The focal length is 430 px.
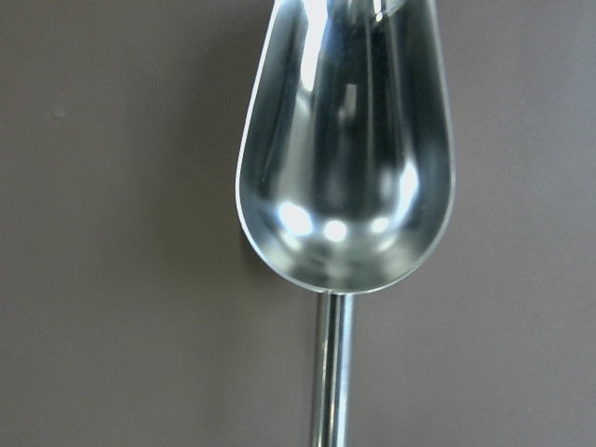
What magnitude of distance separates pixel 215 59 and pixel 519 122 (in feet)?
0.550

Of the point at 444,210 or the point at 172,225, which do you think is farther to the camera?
the point at 172,225

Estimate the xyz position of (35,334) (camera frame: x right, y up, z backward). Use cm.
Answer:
(-16.0, -6.8, -26.1)

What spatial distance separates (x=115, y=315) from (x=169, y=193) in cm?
8.2

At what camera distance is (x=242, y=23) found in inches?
8.93

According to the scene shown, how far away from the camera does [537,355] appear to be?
0.847 feet

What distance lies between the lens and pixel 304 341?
25.9 centimetres

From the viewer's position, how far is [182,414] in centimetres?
26.9

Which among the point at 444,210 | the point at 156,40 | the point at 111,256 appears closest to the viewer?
the point at 444,210

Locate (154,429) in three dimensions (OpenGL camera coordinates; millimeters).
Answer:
(-91, -131, -271)

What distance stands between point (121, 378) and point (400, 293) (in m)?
0.178

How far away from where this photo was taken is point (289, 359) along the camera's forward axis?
0.856 ft

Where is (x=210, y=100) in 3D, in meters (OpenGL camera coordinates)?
(-0.048, 0.066, -0.234)

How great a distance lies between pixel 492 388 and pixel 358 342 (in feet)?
0.287

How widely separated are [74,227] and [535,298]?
0.888 ft

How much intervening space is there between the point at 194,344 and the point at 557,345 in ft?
0.715

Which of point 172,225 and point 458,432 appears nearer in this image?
point 172,225

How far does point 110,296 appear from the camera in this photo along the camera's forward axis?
10.06 inches

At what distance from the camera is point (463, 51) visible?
0.747 ft

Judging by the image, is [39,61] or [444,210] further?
[39,61]

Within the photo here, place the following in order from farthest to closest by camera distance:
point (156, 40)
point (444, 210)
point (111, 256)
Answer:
1. point (111, 256)
2. point (156, 40)
3. point (444, 210)

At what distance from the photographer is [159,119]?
237mm

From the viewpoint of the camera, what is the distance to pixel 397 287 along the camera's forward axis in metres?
0.251
